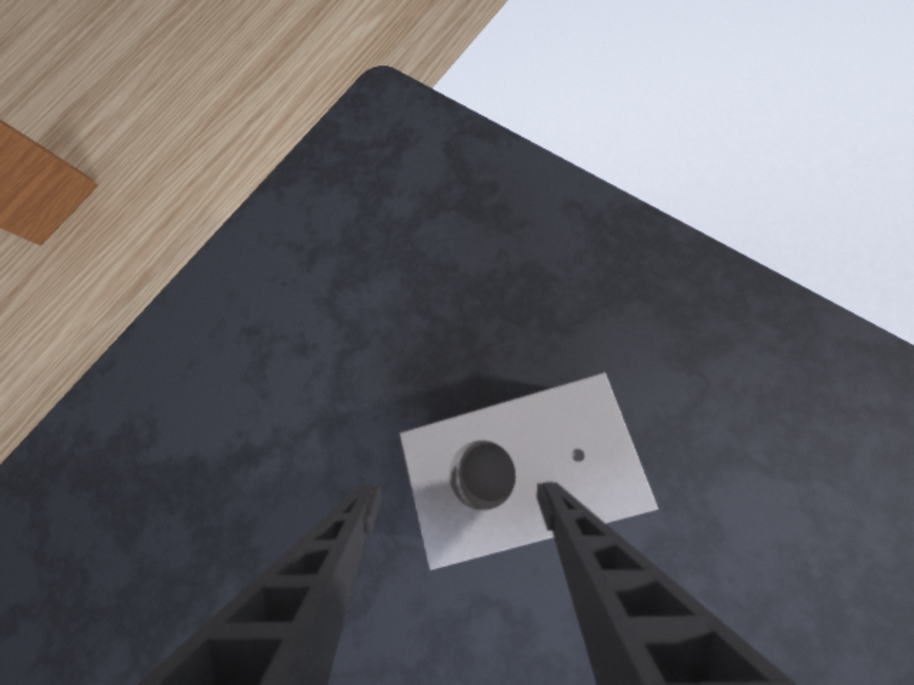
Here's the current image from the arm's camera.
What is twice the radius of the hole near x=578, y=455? 5 millimetres.
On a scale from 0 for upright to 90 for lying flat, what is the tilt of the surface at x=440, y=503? 90°.
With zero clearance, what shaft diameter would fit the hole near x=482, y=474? 24 millimetres.
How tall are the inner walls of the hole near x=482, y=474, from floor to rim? 35 millimetres.
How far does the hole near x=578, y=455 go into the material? 3 millimetres.
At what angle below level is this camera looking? 72°.
